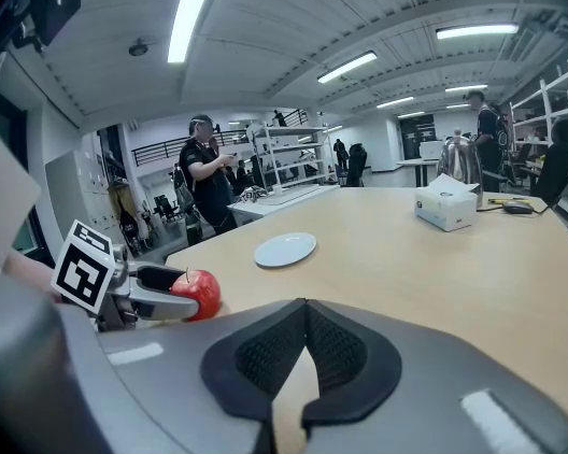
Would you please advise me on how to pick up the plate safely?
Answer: Please grip the plate gently by its rim and keep it level as you lift it.
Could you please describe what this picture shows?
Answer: The picture shows a gripper's view of a workspace with a red apple held in another gripper, a plate, a tissue box and a shiny metal kettle at a table, with people and shelving in the background.
Quick one: depth of the apple near (x=197, y=294) (meters)?
Answer: 0.217
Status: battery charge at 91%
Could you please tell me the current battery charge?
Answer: The battery charge is currently 91%.
Estimate, in the real 3D scene, the distance from the spot at (x=208, y=105) to the apple near (x=197, y=294). Use meters.
Answer: 3.850
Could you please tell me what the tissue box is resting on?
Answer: The tissue box is resting on the light wooden table.
